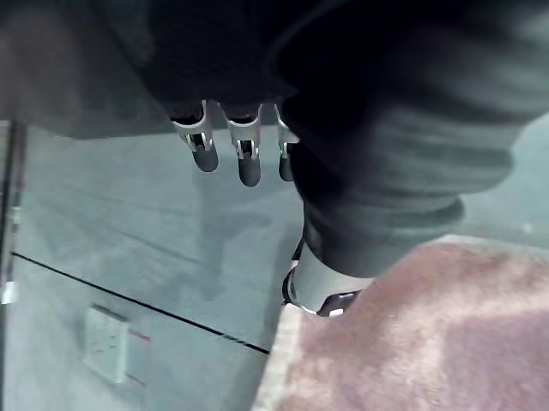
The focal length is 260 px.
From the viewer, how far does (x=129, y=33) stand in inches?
2.65

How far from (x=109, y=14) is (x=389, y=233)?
0.091 meters

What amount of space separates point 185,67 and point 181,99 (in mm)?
17

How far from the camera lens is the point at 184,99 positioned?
0.303 ft

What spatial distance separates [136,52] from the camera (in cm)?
7.2

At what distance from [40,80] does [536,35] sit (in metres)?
0.226

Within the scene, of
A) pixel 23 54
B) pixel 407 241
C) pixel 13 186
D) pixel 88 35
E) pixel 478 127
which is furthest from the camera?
pixel 13 186

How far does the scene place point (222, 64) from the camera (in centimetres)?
7.3

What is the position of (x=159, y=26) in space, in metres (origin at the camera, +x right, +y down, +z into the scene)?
(-0.031, -0.049, 0.067)

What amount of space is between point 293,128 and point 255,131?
8.4 cm

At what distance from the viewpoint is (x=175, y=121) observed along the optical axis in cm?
12.6

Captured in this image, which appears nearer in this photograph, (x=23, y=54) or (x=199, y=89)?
(x=199, y=89)

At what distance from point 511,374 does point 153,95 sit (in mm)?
199

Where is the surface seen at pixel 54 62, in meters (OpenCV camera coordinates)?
(-0.117, -0.078, 0.132)

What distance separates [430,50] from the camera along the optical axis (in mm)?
43

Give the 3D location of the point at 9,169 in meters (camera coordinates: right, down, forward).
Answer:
(-0.493, -0.081, 0.463)

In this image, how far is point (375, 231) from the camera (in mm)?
73

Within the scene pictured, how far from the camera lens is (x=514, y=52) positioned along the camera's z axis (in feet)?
0.132

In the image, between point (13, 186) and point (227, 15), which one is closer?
point (227, 15)

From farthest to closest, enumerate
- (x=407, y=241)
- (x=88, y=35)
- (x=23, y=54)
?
(x=23, y=54), (x=88, y=35), (x=407, y=241)

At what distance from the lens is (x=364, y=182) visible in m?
0.064

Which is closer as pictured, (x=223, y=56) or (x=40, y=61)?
(x=223, y=56)
